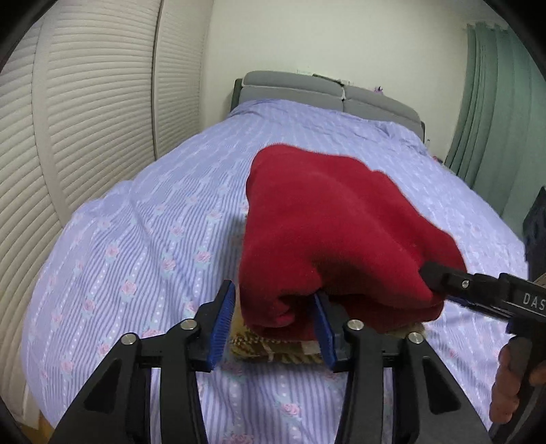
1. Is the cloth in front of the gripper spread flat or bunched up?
Bunched up
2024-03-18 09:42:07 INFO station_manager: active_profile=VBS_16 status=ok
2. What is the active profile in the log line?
The active profile is VBS_16.
3. Let me know the depth of the red garment seen at (x=341, y=235). Answer in mm.
103 mm
4. Find the depth of the spot at pixel (x=244, y=129). Answer in mm.
830 mm
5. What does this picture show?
It shows a gripper reaching toward a red cloth on a bed with a striped floral sheet.
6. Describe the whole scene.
A bunched red cloth sits on a bed with a striped, floral-print sheet, with a patterned beige item partly visible under it. Dark gripper jaws reach in from the bottom, and a hand holds a black handle at the right edge. A grey headboard, a green curtain and slatted white panels are in the background.
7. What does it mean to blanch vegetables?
Boil briefly, then cool in ice water
